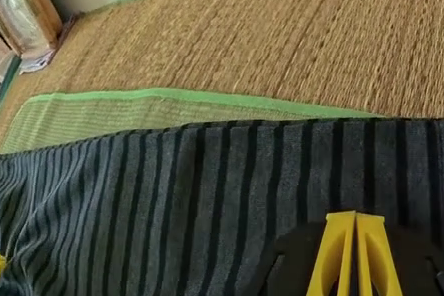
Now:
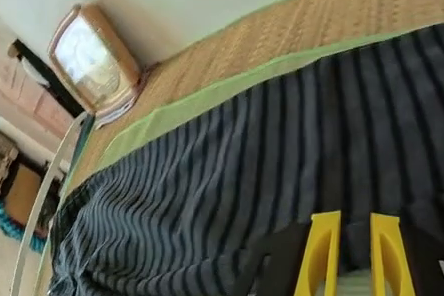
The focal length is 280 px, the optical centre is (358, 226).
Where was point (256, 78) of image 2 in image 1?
[131, 110]
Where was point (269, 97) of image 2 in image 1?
[127, 161]
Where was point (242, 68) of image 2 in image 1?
[129, 79]
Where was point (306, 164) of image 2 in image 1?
[142, 291]
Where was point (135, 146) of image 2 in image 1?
[31, 137]
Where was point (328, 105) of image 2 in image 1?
[174, 213]
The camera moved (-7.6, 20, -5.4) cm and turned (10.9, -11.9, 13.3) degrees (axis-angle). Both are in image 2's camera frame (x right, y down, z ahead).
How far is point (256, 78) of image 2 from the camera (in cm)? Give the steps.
Same point in image 1: (131, 110)
Lens distortion: too large to triangulate
Depth by eye ~ 37.7 cm
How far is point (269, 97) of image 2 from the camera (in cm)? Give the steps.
Same point in image 1: (127, 161)
Lens distortion: too large to triangulate
Depth by eye ~ 33.4 cm
